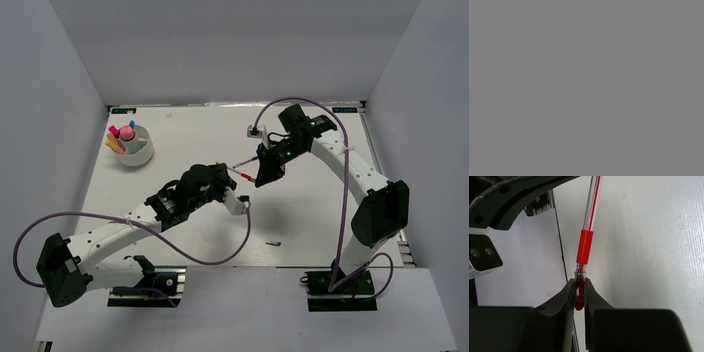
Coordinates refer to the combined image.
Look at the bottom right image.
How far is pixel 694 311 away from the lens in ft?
0.870

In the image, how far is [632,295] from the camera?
0.324m

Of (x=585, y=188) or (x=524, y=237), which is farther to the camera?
(x=524, y=237)

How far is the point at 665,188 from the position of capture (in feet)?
0.920

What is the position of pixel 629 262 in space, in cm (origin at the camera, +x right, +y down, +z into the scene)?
(9.7, -0.9, 32.4)

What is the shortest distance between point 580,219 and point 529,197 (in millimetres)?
266

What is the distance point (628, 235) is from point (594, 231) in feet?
0.289

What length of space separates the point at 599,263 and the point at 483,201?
0.284 metres

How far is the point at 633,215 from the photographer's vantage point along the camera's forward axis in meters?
0.314

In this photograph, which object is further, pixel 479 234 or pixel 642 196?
pixel 642 196

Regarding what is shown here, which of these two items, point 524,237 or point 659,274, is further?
point 524,237

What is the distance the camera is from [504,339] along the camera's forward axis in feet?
0.098

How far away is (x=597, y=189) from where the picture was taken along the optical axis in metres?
0.113

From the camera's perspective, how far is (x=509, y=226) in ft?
0.494

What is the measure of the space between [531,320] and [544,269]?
17.60 inches

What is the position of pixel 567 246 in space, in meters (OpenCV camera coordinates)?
(-0.055, -0.055, 0.413)

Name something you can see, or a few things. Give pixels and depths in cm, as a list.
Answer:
- red grip (584,246): 12.1 cm

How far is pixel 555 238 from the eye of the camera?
43.3 cm
